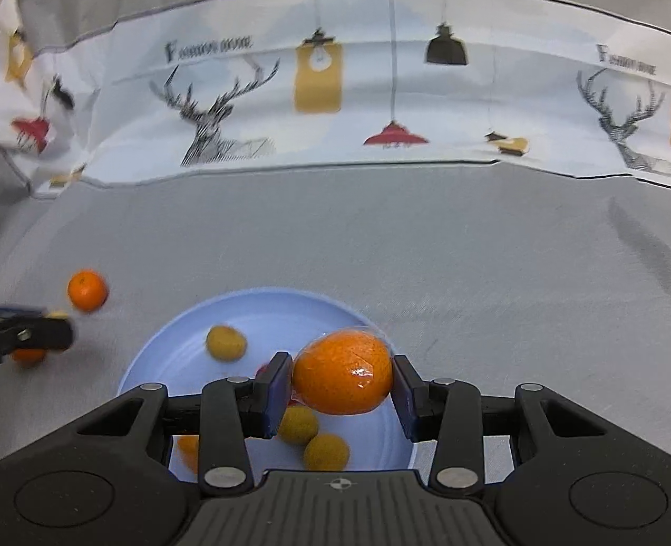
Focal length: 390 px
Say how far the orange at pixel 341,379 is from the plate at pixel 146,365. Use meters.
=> Best guess: 0.192 m.
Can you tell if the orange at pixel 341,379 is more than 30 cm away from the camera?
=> No.
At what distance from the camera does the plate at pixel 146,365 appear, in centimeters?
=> 26.0 cm or so.
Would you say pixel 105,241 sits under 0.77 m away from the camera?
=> Yes.
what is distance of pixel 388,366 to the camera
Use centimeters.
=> That's 13.7 cm.
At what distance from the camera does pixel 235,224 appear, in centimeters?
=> It's roughly 38.7 cm from the lens.
